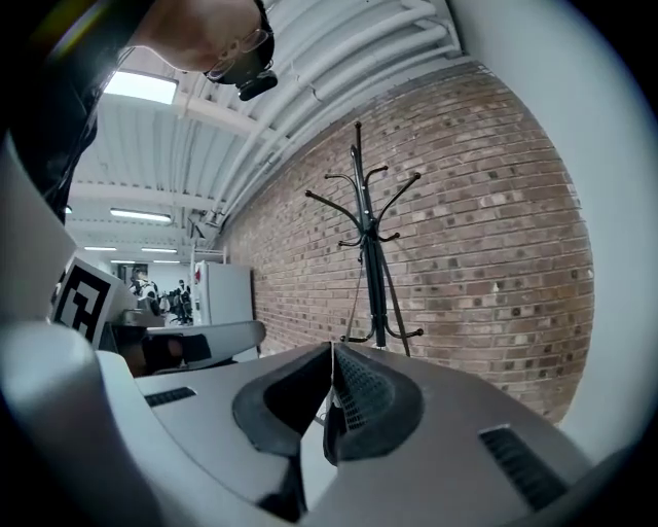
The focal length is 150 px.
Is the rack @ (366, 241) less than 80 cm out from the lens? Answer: Yes.
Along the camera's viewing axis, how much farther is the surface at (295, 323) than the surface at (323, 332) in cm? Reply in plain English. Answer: Behind the surface at (323, 332), at a greater camera distance, sits the surface at (295, 323), by 20.8 cm.
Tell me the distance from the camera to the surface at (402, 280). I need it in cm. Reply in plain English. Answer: The depth of the surface at (402, 280) is 71.1 cm.
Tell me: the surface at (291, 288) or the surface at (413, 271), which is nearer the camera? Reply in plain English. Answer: Looking at the surface at (291, 288) and the surface at (413, 271), what sits nearer the lens is the surface at (413, 271).
